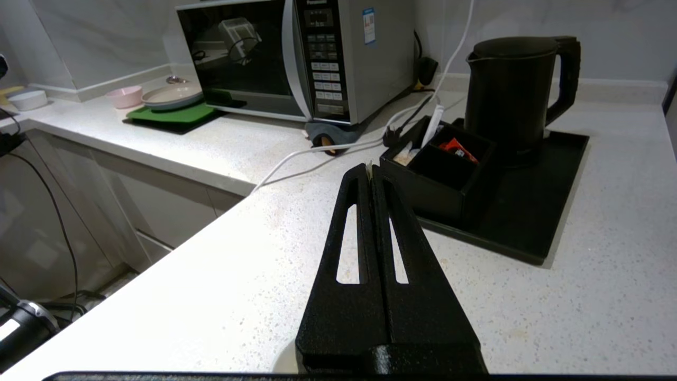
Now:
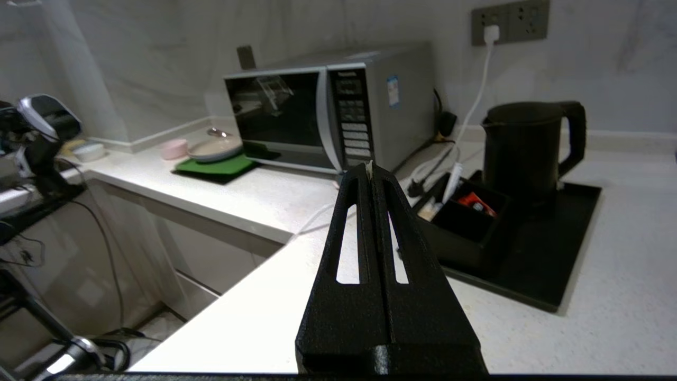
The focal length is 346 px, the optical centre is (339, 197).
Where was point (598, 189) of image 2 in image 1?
[586, 138]
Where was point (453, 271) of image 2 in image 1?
[430, 222]
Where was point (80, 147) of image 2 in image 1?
[18, 94]
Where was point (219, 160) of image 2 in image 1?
[177, 108]
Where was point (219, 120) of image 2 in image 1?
[179, 68]
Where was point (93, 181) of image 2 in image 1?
[35, 132]
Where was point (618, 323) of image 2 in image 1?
[605, 274]
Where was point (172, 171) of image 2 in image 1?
[125, 120]
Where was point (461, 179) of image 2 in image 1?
[442, 123]
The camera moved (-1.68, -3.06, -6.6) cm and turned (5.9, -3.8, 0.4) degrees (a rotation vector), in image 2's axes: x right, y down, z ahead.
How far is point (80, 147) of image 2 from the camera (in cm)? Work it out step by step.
In image 1: (18, 94)
Lens distortion: small
With the camera's turn undone = (18, 94) rotated by (-5.9, 3.8, -0.4) degrees = (64, 138)
Disparity in x = 64 - 80 = -16 px
Pixels from centre = 64 - 339 = -275 px
Depth = (focal length × move right - pixels from centre × move ahead) / disparity = (346 × (-1.68) - (-275) × (-6.6)) / (-16) = (-581.28 - 1815) / (-16) = -2396.28 / (-16) = 149.8 cm
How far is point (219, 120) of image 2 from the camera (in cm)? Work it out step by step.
In image 1: (179, 68)
Lens distortion: small
With the camera's turn undone = (179, 68) rotated by (-5.9, 3.8, -0.4) degrees = (210, 111)
Disparity in x = 210 - 219 = -9 px, too small to triangulate
Depth ≈ 164.5 cm
